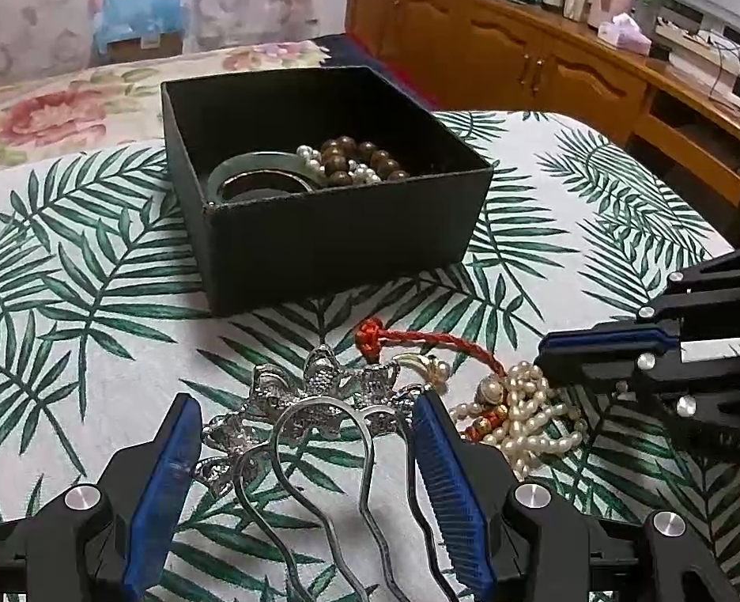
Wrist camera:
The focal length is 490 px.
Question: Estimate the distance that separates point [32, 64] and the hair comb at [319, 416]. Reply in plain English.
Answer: It's about 82.3 in.

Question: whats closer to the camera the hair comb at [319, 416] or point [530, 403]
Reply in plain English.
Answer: The hair comb at [319, 416] is closer.

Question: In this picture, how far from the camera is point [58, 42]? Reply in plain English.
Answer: 56.6 in.

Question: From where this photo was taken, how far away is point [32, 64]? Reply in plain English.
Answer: The depth is 56.1 in.

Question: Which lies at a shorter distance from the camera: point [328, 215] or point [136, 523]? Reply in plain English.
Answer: Point [136, 523] is closer.

